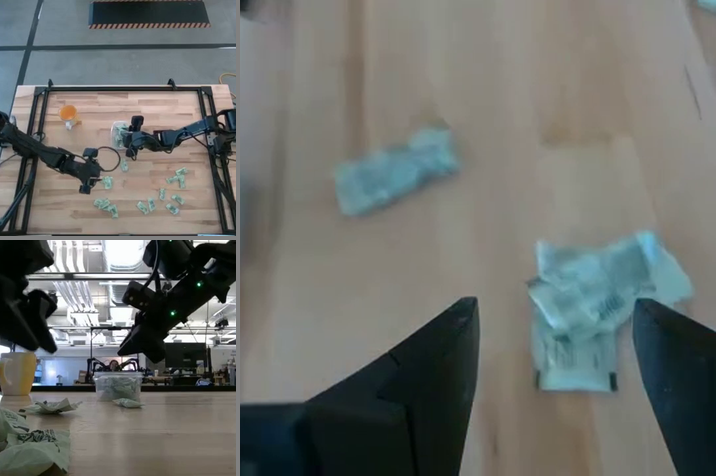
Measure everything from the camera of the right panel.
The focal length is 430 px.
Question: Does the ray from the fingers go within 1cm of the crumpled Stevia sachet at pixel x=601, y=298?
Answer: No

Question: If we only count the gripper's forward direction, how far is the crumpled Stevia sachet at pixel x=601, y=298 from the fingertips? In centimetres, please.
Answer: Looks like 5.0cm.

